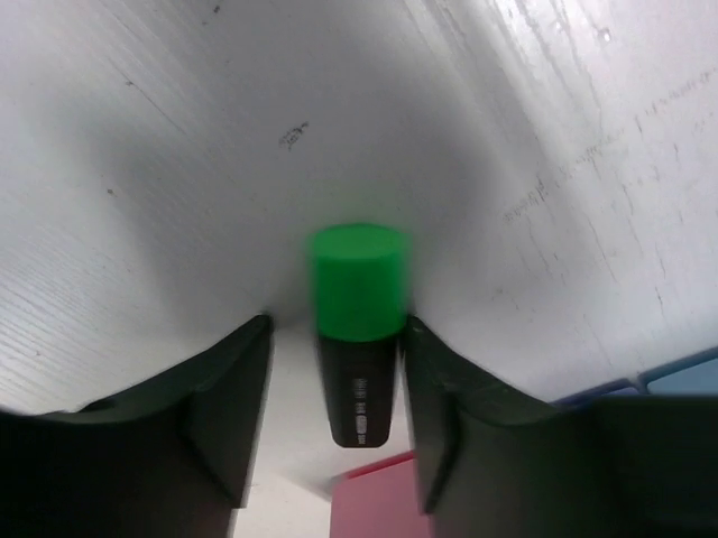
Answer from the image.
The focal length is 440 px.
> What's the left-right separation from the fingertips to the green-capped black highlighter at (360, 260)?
Right: 0.8 centimeters
